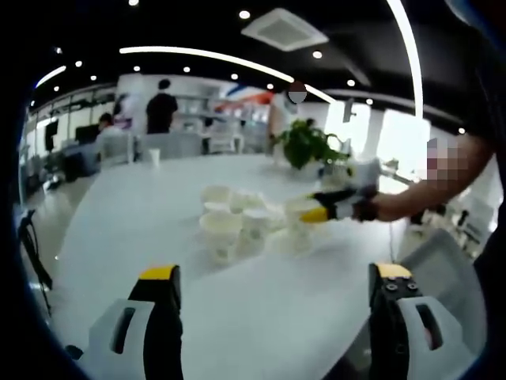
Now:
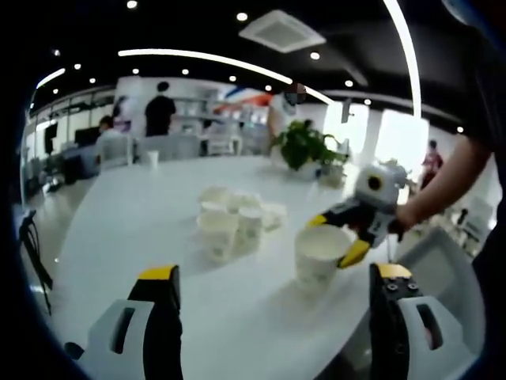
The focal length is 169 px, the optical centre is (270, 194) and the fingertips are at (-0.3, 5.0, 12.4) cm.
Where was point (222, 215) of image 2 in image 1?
[225, 215]
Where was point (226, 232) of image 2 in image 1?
[230, 232]
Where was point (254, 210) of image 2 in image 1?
[258, 211]
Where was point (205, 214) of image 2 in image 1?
[208, 214]
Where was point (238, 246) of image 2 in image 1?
[242, 247]
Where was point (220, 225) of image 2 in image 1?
[223, 225]
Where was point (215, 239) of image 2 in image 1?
[219, 240]
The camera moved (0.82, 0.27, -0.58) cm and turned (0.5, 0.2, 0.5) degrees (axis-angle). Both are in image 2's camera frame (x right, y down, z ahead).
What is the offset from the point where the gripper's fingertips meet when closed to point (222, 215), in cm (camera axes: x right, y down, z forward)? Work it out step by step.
In image 1: (225, 215)
Lens distortion: small
Without the rotation = (225, 215) rotated by (-0.5, -0.2, -0.5) degrees = (225, 217)
Disparity in x = 225 - 222 = 3 px, too small to triangulate
Estimated depth: about 31.0 cm
Right of the camera: about -9.0 cm
Down from the camera: about 4.0 cm
Offset = (right, down, depth) - fingertips = (-9.0, 4.0, 31.0) - (-0.3, 5.0, 12.4) = (-8.7, -1.0, 18.6) cm
Between the fingers? no
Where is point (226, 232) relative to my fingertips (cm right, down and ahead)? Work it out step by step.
In image 1: (230, 232)
Lens distortion: small
Without the rotation = (230, 232) rotated by (-0.5, -0.2, -0.5) degrees = (230, 234)
Disparity in x = 230 - 226 = 4 px, too small to triangulate
Estimated depth: about 25.9 cm
Right of the camera: about -7.0 cm
Down from the camera: about 6.0 cm
Offset = (right, down, depth) - fingertips = (-7.0, 6.0, 25.9) - (-0.3, 5.0, 12.4) = (-6.7, 1.0, 13.5) cm
Between the fingers? no
